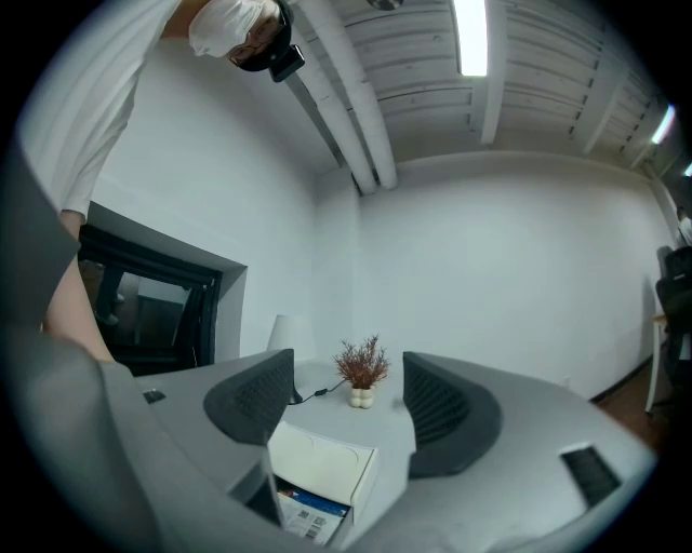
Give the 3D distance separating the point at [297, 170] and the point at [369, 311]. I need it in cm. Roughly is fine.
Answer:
137 centimeters
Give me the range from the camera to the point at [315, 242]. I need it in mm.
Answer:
1395 millimeters
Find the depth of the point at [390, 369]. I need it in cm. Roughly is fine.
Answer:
96 centimeters
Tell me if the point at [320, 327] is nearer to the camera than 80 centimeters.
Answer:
nope
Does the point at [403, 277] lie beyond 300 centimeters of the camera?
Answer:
nope
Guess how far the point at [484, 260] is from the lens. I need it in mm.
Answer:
1000 millimeters
